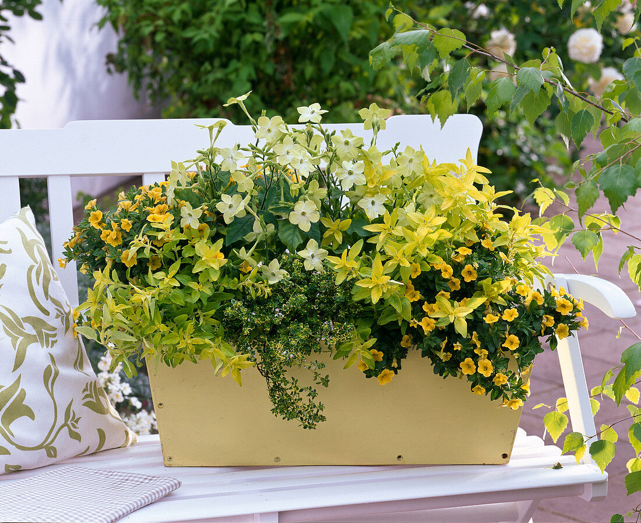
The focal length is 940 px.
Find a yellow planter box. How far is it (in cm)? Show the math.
Pixel: (348, 427)
Opposite edges: (155, 414), (517, 424)
Size in the image = sqrt((517 - 155)**2 + (424 - 414)**2) = 362 px
True size ~ 58.4 cm
Depth = focal length * true size / size in the image = 940 * 58.4 / 362 = 151.6 cm
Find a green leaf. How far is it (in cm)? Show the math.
Pixel: (617, 184)
Opposite edges: (613, 211), (622, 164)
Size in the image = sqrt((622 - 613)**2 + (211 - 164)**2) = 48 px
True size ~ 6.2 cm
Depth = focal length * true size / size in the image = 940 * 6.2 / 48 = 121.4 cm
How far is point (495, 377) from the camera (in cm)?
141.9
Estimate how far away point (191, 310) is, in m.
1.431
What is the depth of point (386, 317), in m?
1.422
